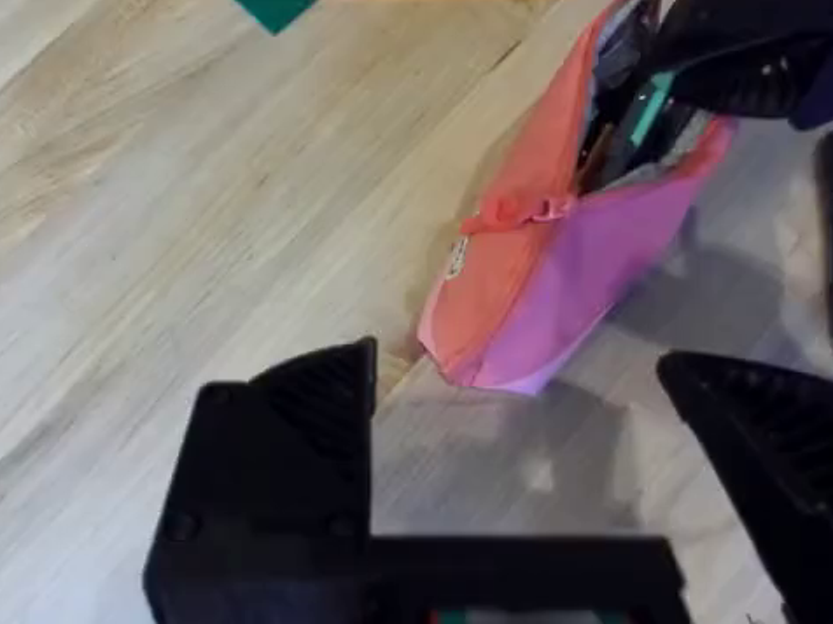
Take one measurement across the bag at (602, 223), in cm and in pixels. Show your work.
Physical size: about 9.5 cm
Endpoints: (504, 163), (658, 257)
Apparent size = sqrt((658 - 504)^2 + (257 - 163)^2) = 180 px
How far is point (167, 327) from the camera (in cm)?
37.6
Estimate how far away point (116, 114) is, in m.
0.41
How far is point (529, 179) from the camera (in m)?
0.30
